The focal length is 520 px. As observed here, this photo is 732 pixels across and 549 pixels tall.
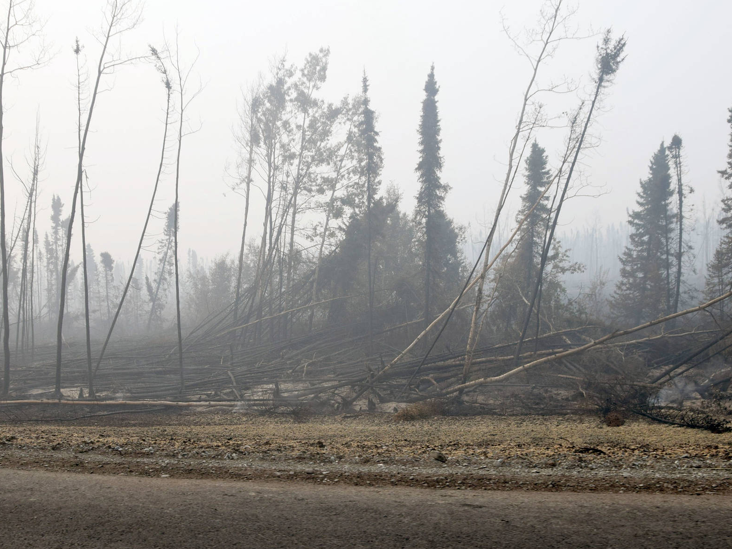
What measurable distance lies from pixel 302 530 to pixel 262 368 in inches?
757

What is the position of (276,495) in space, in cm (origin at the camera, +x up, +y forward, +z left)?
(-219, 507, 89)

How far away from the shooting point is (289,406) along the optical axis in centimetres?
1682

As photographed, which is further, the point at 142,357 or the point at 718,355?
the point at 142,357

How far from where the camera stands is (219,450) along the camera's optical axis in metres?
7.50

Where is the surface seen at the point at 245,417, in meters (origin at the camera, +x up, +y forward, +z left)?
(-4.31, 15.42, 3.66)

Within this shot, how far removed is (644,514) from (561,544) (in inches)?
40.3

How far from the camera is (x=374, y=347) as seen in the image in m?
28.4

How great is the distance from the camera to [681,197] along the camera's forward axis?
4061cm

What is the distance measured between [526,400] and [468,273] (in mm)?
28366

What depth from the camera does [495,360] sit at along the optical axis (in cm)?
1892

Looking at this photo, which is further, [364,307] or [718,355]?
[364,307]

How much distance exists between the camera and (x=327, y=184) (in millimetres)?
37317

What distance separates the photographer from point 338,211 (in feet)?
119

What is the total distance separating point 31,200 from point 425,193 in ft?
78.2

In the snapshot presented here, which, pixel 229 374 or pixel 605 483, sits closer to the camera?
pixel 605 483

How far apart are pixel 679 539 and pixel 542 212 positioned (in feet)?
115

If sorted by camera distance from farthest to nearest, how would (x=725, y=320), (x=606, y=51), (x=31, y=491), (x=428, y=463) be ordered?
1. (x=725, y=320)
2. (x=606, y=51)
3. (x=428, y=463)
4. (x=31, y=491)

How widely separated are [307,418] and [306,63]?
2879cm

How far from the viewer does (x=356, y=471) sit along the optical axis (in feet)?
19.8

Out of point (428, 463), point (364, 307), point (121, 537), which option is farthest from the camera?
point (364, 307)

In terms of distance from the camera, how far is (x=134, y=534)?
4159 millimetres

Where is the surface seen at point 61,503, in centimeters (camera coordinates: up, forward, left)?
(-222, 488, 295)
